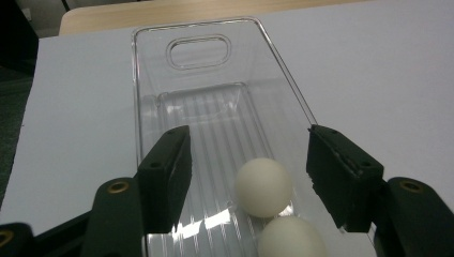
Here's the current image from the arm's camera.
**Question:** Does the cream ping-pong ball at (263, 186) measure under 1.8 cm across?
**Answer:** No.

**Question:** Is the white ball at (290, 239) down or up from the cream ping-pong ball at (263, 186), going by the image?
**Answer:** Down.

